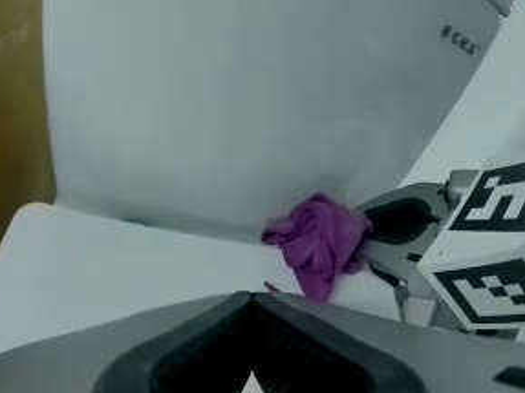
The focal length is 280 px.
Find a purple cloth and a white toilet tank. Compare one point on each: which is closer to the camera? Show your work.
Purple cloth: at (322, 233), depth ≈ 21.9 cm
White toilet tank: at (266, 30), depth ≈ 17.5 cm
Compare the depths: 17.5 < 21.9
Answer: white toilet tank
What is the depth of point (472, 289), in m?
0.113
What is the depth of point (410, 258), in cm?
18.2
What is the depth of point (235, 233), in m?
0.292
